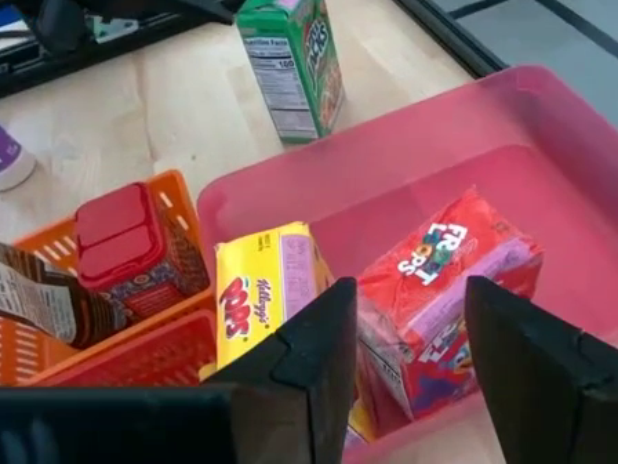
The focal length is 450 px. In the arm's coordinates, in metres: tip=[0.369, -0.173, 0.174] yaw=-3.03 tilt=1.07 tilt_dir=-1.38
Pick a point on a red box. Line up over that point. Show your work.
Red box: at (454, 298)
Spot straight below the gripper: (429, 420)
Offset right in the picture ≈ 0.014 m
Offset up in the picture ≈ 0.023 m
Picture right, in the arm's axes = (cos(yaw), sin(yaw)) = (cos(-3.03), sin(-3.03)) = (-0.994, -0.111)
Picture up, in the arm's axes = (-sin(yaw), cos(yaw)) = (0.111, -0.994)
Move = offset right · picture right + offset up · picture up = 0.014 · (-0.994, -0.111) + 0.023 · (0.111, -0.994) = (-0.011, -0.024) m
Target = tip + move = (0.369, -0.173) + (-0.011, -0.024) = (0.358, -0.197) m
Length of the move = √((-0.011)² + (-0.024)²) = 0.026 m
Lined up before the move (within 0.02 m)? 0.026 ≥ 0.02, so no
